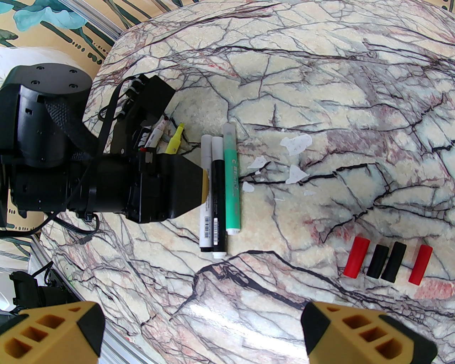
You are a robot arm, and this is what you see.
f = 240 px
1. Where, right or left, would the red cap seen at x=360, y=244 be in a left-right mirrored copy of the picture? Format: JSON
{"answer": "left"}
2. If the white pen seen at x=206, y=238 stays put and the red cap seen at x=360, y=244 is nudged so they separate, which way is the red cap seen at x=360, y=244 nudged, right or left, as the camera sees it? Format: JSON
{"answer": "right"}
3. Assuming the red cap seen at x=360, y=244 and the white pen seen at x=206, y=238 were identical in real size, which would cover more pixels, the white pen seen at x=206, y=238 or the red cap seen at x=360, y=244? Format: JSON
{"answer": "the red cap"}
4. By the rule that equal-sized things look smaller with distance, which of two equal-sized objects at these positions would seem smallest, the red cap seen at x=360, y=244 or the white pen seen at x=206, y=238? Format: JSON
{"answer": "the white pen"}
